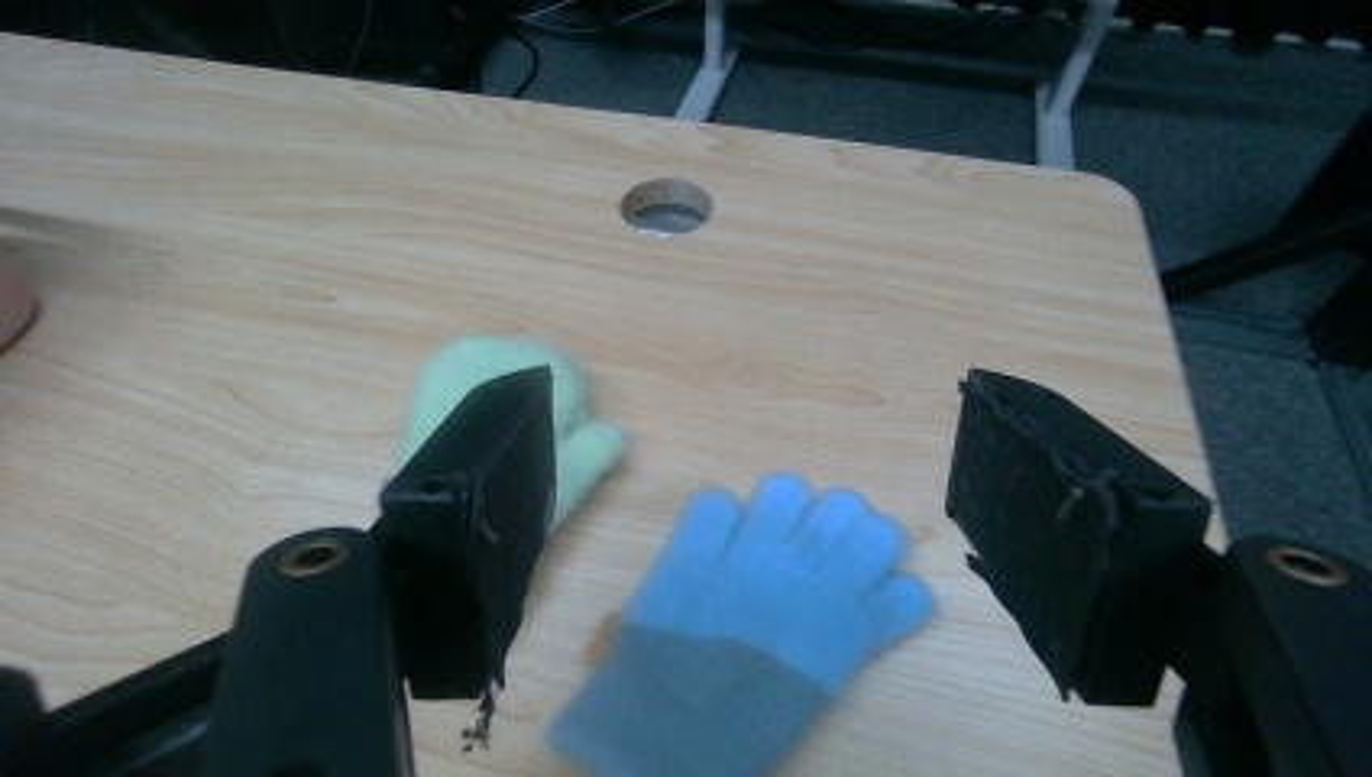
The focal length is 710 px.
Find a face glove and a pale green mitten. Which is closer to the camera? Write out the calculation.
Face glove: pixel (774, 600), depth ~ 23.4 cm
Pale green mitten: pixel (474, 360), depth ~ 28.2 cm
Depths: 23.4 < 28.2
Closer to the camera: face glove
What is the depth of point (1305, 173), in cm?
143.3
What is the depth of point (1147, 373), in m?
0.308
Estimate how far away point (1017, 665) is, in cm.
23.1
